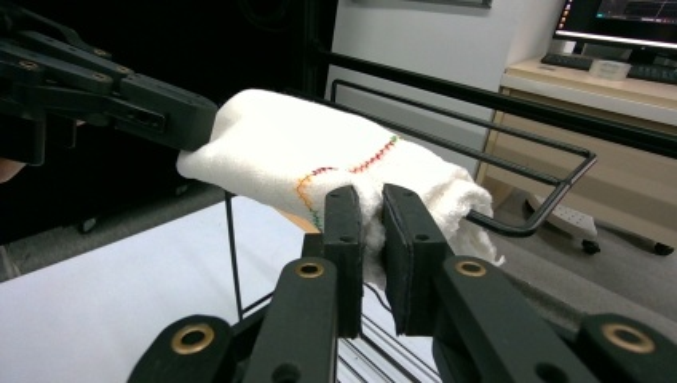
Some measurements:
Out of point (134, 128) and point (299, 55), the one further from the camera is point (299, 55).
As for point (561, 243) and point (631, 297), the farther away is point (561, 243).
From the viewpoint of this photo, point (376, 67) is 1.19 m away.
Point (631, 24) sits 1.23 m from the camera.
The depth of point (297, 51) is 1.37 m.
